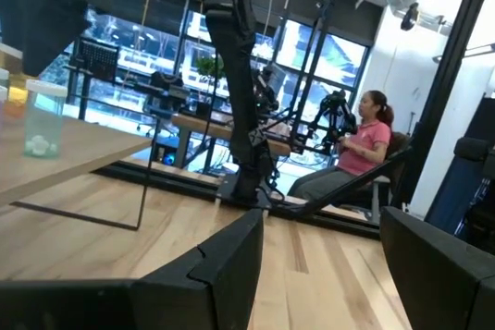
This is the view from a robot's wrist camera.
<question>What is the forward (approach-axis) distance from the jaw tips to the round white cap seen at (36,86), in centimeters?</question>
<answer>~15.3 cm.</answer>
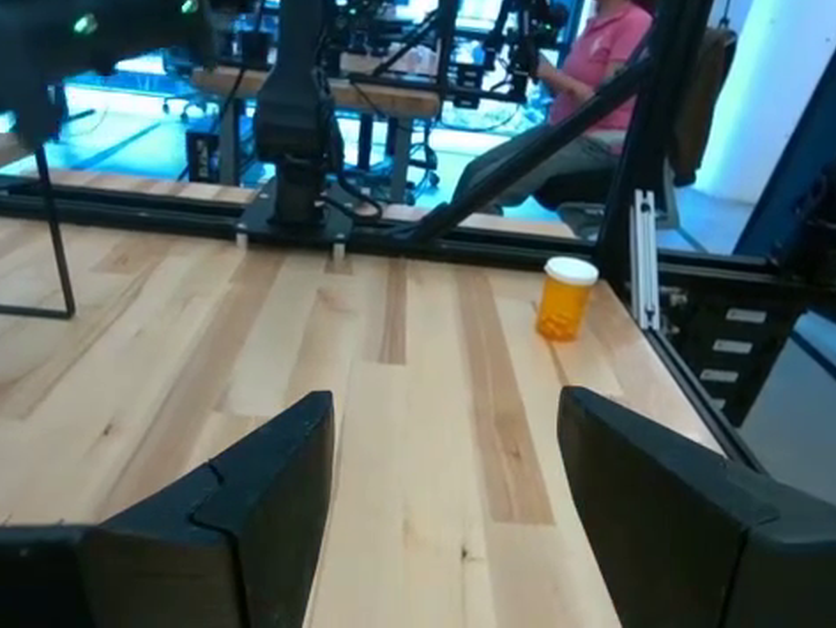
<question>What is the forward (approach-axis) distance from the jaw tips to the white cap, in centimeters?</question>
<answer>~40.2 cm.</answer>
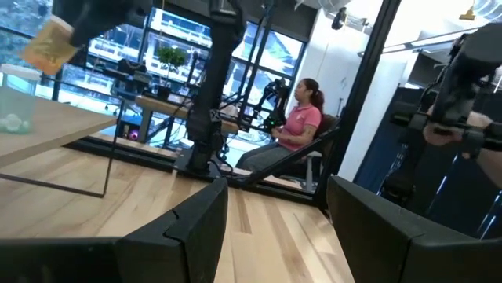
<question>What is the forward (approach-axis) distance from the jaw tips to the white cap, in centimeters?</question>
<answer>~14.3 cm.</answer>
